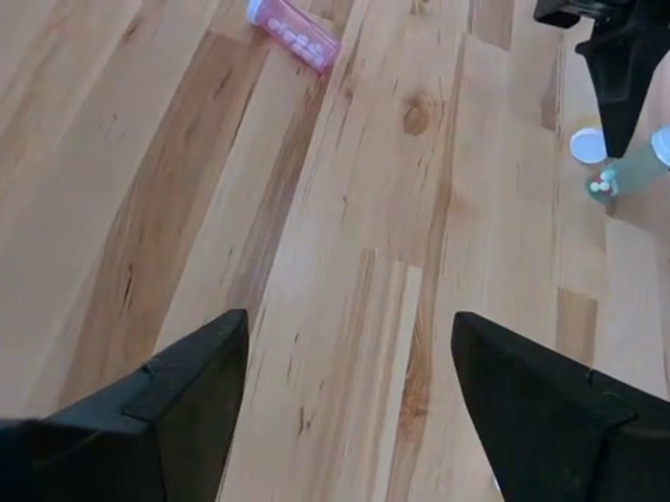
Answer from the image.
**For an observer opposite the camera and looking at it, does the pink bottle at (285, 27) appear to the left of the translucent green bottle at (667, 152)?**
No.

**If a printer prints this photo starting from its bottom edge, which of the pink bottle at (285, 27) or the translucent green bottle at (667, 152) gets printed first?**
The translucent green bottle.

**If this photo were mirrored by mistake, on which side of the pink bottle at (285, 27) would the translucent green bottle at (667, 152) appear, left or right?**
Left.

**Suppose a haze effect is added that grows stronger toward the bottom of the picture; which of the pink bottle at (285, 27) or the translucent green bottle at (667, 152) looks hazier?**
The translucent green bottle.

